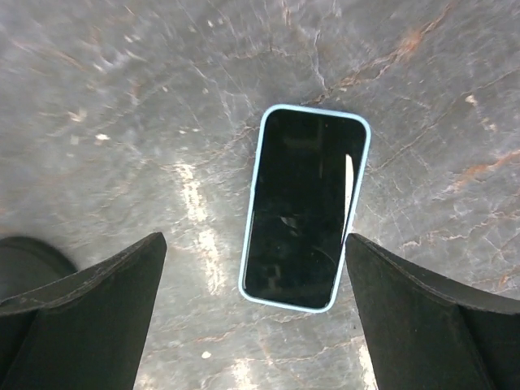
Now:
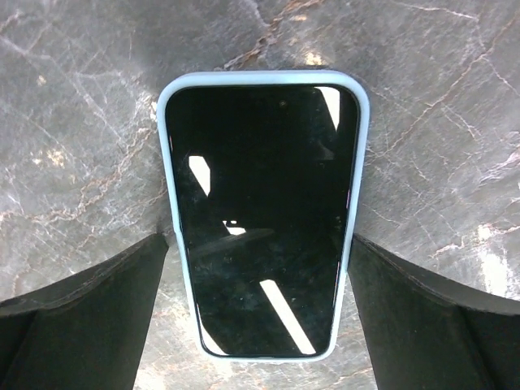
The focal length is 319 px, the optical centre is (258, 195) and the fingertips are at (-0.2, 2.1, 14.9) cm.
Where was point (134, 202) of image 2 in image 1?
[226, 169]
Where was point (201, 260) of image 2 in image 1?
[260, 214]
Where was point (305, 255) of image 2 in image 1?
[324, 221]
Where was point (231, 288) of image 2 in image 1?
[274, 237]
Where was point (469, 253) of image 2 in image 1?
[424, 251]
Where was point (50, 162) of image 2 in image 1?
[190, 134]
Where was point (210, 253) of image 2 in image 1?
[266, 211]
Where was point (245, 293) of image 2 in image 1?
[282, 243]
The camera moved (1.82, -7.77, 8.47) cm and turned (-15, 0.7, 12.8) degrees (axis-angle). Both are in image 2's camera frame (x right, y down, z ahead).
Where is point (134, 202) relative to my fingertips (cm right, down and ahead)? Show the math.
Match in image 1: (226, 169)
Lens distortion: small
With the camera's turn undone = (226, 169) rotated by (15, -0.7, -12.8) degrees = (205, 91)
Parallax in y = 91 - 202 = -111 px
Pixels from centre = 91 - 195 = -104 px
Depth = (focal length * move down - pixels from centre * move ahead) / parallax = (319 * (-7.77) - (-104) * 8.47) / (-111) = (-2478.63 - (-880.88)) / (-111) = -1597.75 / (-111) = 14.4 cm
Right of the camera = (x - centre x) * depth / focal length = (134 - 258) * 14.4 / 319 = -5.6 cm
Down from the camera = (y - centre y) * depth / focal length = (202 - 195) * 14.4 / 319 = 0.3 cm
From the fingertips = (right, down, depth) - fingertips = (-5.6, 0.3, 14.4) - (-0.2, 2.1, 14.9) = (-5.4, -1.8, -0.5) cm
Would the fingertips close on that exact spot? no
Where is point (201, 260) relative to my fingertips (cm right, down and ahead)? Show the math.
Match in image 1: (260, 214)
Lens distortion: small
With the camera's turn undone = (260, 214) rotated by (15, -0.7, -12.8) degrees = (251, 130)
Parallax in y = 130 - 260 = -130 px
Pixels from centre = 130 - 195 = -65 px
Depth = (focal length * move down - pixels from centre * move ahead) / parallax = (319 * (-7.77) - (-65) * 8.47) / (-130) = (-2478.63 - (-550.55)) / (-130) = -1928.08 / (-130) = 14.8 cm
Right of the camera = (x - centre x) * depth / focal length = (201 - 258) * 14.8 / 319 = -2.6 cm
Down from the camera = (y - centre y) * depth / focal length = (260 - 195) * 14.8 / 319 = 3.0 cm
From the fingertips = (right, down, depth) - fingertips = (-2.6, 3.0, 14.8) - (-0.2, 2.1, 14.9) = (-2.4, 0.9, -0.1) cm
Would the fingertips close on that exact spot? maybe
